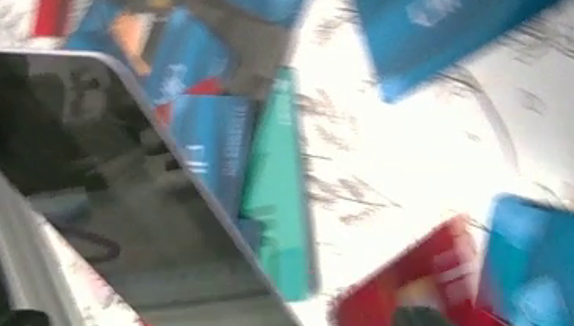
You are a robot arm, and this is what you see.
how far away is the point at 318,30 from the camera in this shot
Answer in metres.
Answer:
around 0.249 m
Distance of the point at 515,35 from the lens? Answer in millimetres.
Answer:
around 197 mm
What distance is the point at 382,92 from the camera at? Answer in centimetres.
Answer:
around 22.7 cm
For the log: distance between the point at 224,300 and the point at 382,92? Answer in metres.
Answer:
around 0.129 m
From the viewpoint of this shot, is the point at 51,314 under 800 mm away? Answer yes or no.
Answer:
yes
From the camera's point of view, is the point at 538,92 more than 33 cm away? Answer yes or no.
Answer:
no
